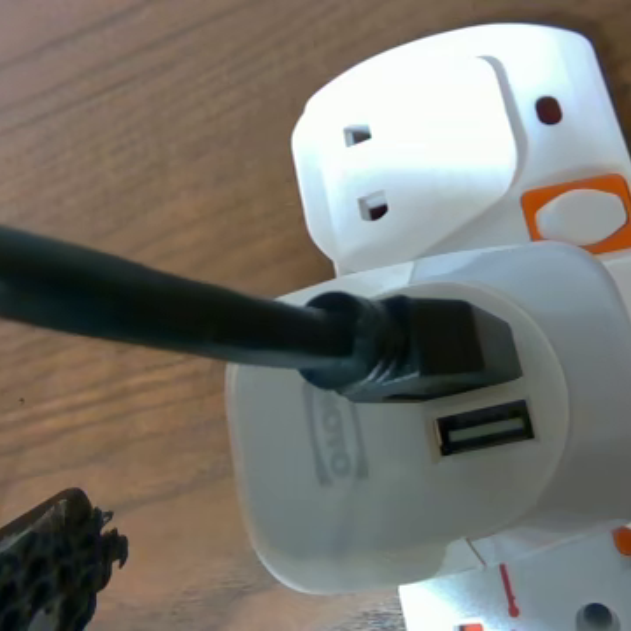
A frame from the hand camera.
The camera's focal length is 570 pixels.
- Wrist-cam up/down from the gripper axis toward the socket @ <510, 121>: up
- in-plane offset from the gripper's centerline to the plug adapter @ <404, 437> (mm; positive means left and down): (-6, -21)
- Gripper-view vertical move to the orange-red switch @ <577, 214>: up
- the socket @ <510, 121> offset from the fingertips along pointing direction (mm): 48
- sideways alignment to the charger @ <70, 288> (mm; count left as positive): +16
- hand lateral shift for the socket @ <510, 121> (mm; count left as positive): -29
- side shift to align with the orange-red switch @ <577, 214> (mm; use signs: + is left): -42
